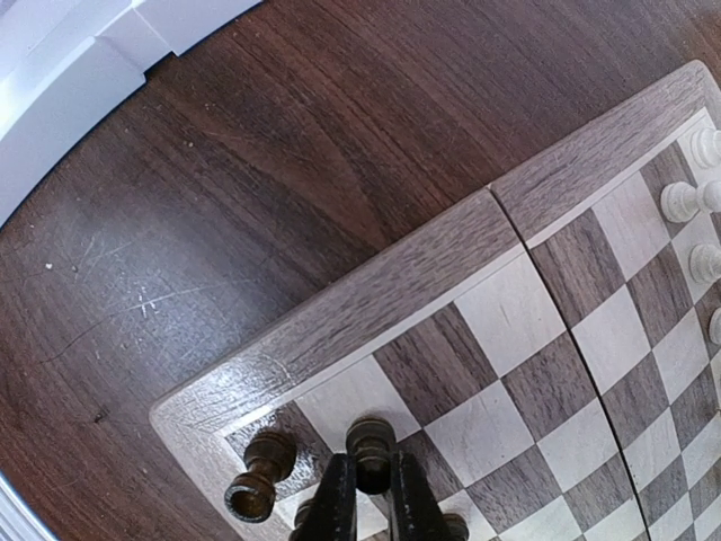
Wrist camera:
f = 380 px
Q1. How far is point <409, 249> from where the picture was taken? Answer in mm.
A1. 114 mm

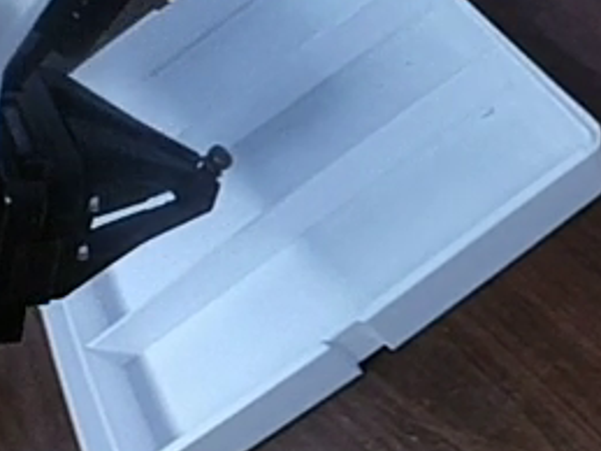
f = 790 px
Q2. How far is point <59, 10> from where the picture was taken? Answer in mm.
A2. 224 mm

